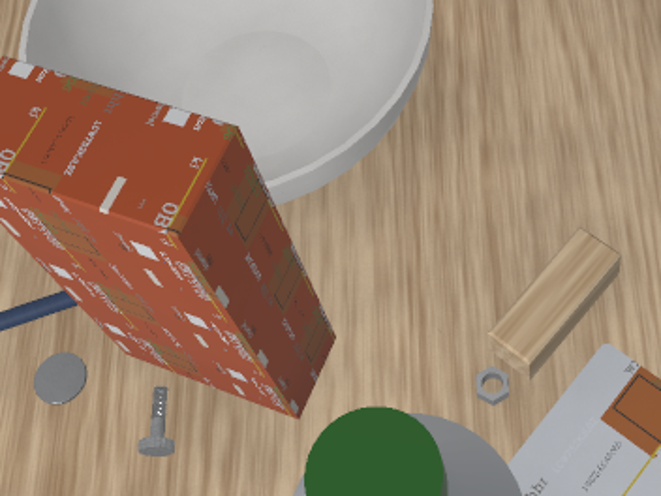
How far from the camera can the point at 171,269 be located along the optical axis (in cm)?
33.5

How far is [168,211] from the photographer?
0.308 m

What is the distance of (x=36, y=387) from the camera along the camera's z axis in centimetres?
48.0

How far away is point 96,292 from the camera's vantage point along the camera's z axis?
401mm

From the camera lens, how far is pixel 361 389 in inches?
17.93

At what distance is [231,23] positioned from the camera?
54.5 centimetres

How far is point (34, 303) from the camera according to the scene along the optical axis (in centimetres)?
49.1
